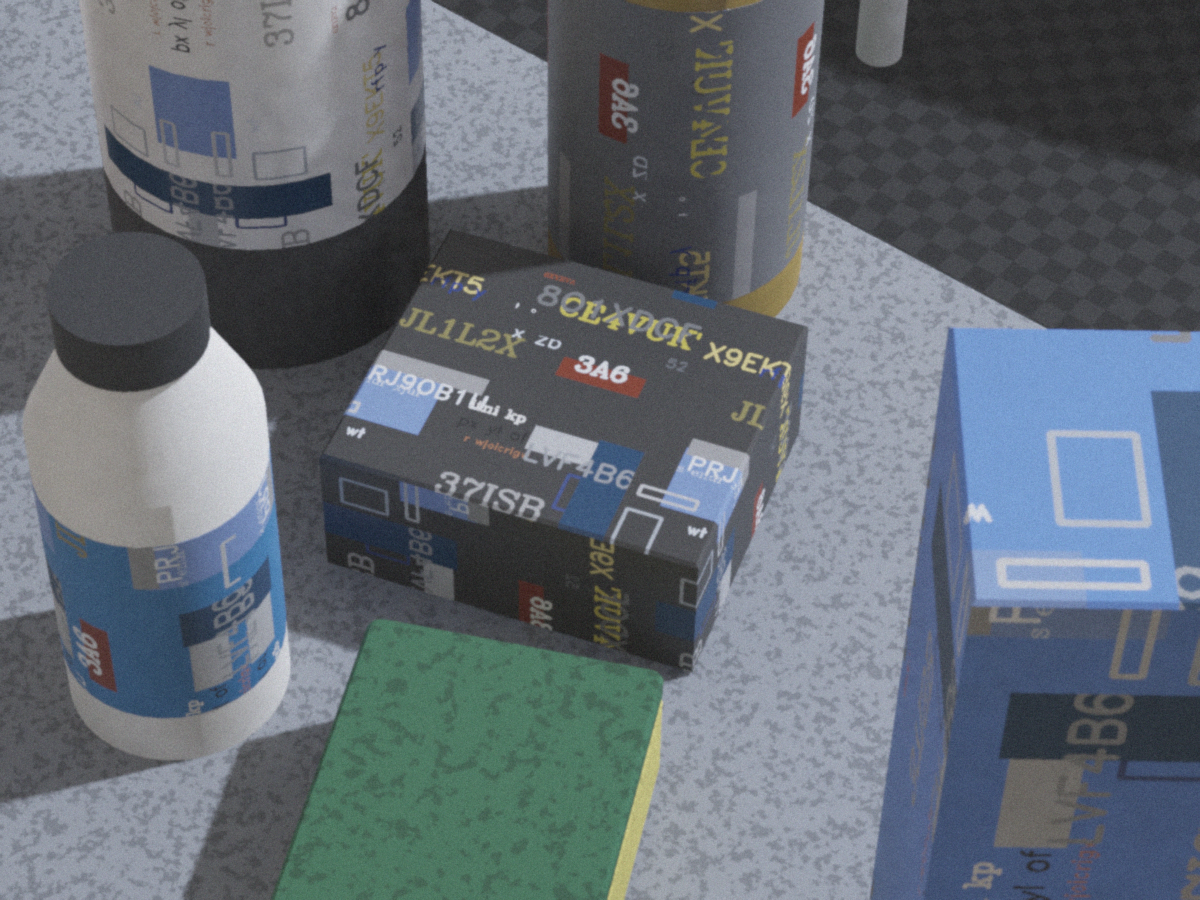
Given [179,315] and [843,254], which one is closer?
[179,315]

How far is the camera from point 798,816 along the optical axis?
67.2 cm

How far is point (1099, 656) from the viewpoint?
49.5 centimetres

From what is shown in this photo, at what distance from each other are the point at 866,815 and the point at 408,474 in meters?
0.121

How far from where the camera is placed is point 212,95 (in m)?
0.689

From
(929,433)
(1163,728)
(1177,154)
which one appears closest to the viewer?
(1163,728)

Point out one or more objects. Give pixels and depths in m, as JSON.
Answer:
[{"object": "box", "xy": [565, 447], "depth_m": 0.689}]

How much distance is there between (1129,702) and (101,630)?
0.235 meters

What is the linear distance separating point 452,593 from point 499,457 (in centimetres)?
3.7

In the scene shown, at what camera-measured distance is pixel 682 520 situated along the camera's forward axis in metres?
0.676

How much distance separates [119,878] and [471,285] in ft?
0.514

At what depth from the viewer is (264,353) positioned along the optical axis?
2.460 ft

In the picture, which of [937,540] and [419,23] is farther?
[419,23]

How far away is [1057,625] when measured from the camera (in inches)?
19.26

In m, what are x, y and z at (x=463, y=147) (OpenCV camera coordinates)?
(-0.034, -0.076, 0.805)

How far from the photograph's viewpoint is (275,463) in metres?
0.735

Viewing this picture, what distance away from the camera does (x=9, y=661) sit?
69.6cm

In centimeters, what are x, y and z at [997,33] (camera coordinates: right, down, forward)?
(24.3, -25.5, 195.7)
